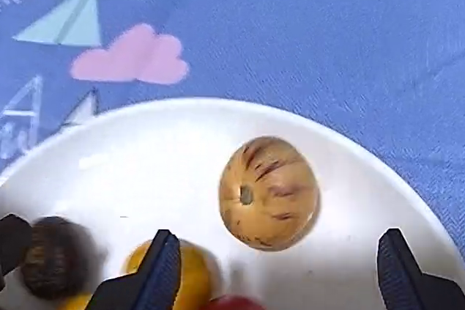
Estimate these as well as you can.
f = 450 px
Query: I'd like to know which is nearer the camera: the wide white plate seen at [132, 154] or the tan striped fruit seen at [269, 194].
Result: the tan striped fruit
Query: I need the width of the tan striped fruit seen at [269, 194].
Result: 1.7 inches
